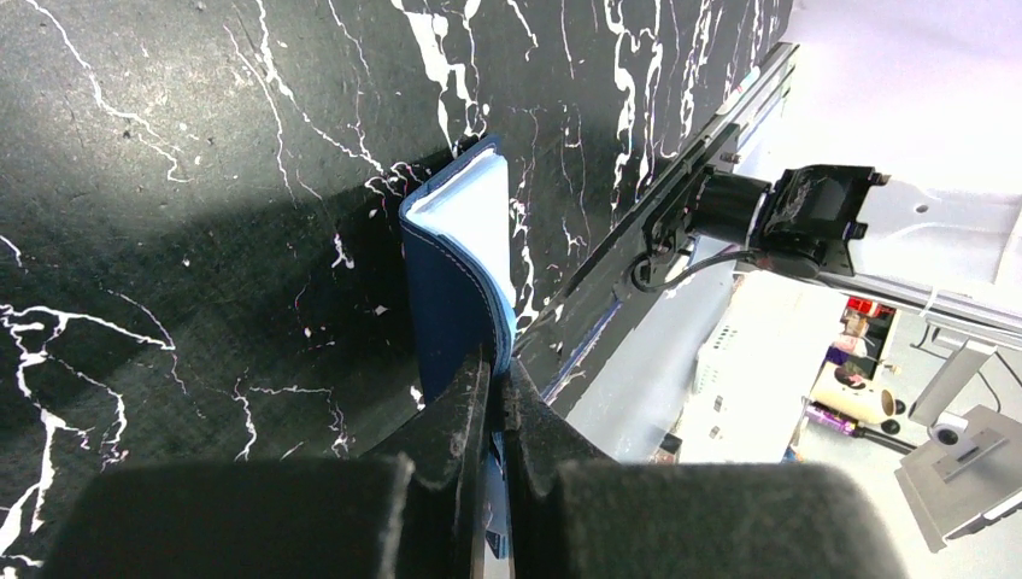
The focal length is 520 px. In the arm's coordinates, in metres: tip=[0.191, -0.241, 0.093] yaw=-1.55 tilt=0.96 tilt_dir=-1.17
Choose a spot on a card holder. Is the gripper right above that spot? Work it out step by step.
Card holder: pixel (448, 272)
Where the gripper would land: (442, 331)
Error right in the picture: about 0.006 m
Error up in the picture: about 0.017 m
Picture right, in the arm's axes = (cos(yaw), sin(yaw)) = (cos(-1.55), sin(-1.55)) = (0.021, -1.000)
Picture up, in the arm's axes = (-sin(yaw), cos(yaw)) = (1.000, 0.021)
Move = error right * picture right + error up * picture up = 0.006 * (0.021, -1.000) + 0.017 * (1.000, 0.021) = (0.017, -0.006) m
Target = tip + move = (0.191, -0.241) + (0.017, -0.006) = (0.208, -0.247) m
Distance to move = sqrt(0.017^2 + (-0.006)^2) = 0.018 m
Lined up (within 0.02 m)? 0.018 < 0.02, so yes
